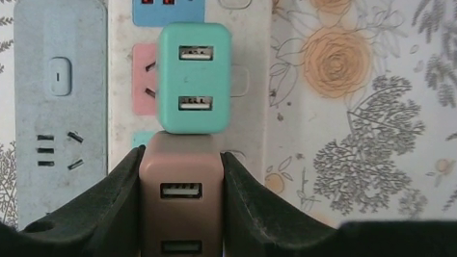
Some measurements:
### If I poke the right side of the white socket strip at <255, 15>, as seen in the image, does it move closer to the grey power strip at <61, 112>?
yes

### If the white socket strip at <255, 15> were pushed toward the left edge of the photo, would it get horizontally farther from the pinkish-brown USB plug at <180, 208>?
no

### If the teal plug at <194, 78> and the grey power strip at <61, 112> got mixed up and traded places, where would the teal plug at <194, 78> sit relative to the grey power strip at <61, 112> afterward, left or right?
left

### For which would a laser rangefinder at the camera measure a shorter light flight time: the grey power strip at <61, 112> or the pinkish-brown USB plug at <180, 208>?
the pinkish-brown USB plug

